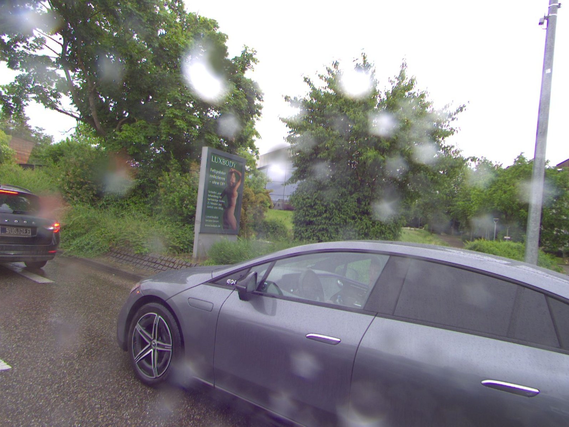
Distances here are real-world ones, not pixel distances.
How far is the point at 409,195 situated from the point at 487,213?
39443 millimetres

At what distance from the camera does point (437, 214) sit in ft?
249

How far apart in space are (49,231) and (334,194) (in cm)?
531

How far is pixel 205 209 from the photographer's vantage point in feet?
27.0

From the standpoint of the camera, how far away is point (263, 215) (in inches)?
433

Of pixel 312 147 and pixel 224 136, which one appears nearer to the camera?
pixel 312 147

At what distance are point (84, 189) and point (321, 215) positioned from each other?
27.7 feet

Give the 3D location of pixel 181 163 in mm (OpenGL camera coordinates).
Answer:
(-3737, 1769, -12990)

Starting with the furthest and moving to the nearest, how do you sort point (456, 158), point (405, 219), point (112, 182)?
point (112, 182)
point (405, 219)
point (456, 158)

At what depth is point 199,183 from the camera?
10032 millimetres

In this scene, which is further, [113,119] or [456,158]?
[113,119]

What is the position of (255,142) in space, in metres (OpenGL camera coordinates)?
(-2.14, 4.99, -26.04)

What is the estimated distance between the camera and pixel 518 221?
41.4 metres

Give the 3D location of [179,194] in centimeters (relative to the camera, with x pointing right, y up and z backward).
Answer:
(-292, 51, -988)

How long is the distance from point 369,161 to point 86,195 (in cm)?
955

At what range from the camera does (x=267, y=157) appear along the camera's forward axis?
61126 millimetres

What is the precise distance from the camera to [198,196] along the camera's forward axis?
10.1 meters

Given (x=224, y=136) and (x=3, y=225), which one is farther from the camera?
(x=224, y=136)

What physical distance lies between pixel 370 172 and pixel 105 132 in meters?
9.43

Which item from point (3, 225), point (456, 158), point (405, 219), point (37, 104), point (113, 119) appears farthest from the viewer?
point (37, 104)

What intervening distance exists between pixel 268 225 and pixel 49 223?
19073 millimetres

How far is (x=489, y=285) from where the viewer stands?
1861 millimetres

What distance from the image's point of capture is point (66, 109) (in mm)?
15454
